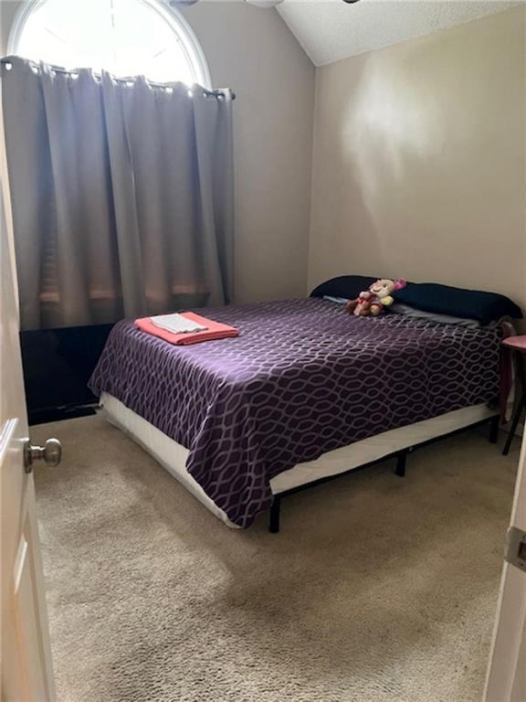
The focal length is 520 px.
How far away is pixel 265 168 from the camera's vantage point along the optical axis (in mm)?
4074

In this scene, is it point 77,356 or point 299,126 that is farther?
point 299,126

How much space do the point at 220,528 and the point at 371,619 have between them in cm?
72

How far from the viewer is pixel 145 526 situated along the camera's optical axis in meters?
2.18

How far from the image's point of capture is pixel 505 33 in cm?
289

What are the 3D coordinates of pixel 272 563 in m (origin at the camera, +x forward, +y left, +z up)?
(1.94, -0.04, -0.80)

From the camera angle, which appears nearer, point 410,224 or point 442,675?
point 442,675

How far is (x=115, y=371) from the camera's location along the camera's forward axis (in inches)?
115

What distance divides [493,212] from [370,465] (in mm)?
1747

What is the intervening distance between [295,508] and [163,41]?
3228mm

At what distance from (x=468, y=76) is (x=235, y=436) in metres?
2.64

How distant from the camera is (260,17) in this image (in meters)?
3.75

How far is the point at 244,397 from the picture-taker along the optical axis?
77.5 inches

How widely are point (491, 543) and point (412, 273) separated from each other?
2031 mm

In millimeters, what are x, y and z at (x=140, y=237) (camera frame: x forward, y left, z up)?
(3508, 834, 772)

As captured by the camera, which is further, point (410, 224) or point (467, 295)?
point (410, 224)

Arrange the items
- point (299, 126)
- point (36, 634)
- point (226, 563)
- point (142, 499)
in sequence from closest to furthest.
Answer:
point (36, 634)
point (226, 563)
point (142, 499)
point (299, 126)

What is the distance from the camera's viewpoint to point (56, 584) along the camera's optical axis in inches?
71.8

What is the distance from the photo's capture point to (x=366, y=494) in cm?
242

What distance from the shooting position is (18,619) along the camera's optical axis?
80cm

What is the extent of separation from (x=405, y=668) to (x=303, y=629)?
32 cm

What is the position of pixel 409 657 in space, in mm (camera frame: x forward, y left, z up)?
(1540, -437, -913)

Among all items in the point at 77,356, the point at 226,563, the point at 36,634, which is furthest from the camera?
the point at 77,356
